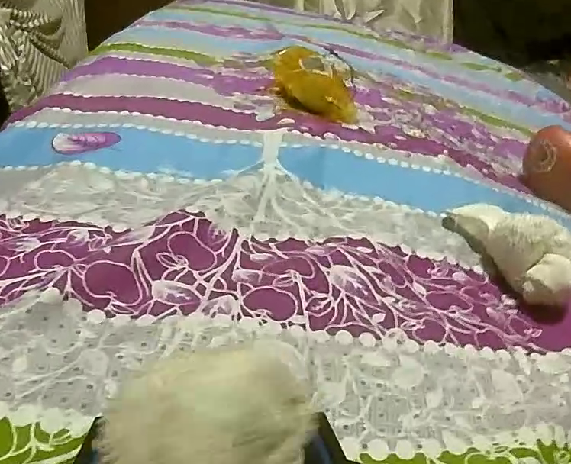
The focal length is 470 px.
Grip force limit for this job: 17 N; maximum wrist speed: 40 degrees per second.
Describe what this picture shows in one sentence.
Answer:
A bed or similar surface covered with a colourful striped, leaf-patterned cloth has a few small objects lying on it, including a yellow crumpled item, a white bundle and a reddish-brown rounded object, with a pale fuzzy thing close to the camera.
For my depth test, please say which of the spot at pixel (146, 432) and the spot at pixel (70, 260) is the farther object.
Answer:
That would be the spot at pixel (70, 260).
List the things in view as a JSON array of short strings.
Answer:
["striped patterned cloth", "yellow crumpled item", "white bundle", "reddish-brown rounded object", "pale fuzzy object", "dark gripper parts", "patterned grey fabric in the background"]
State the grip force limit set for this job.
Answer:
17 N
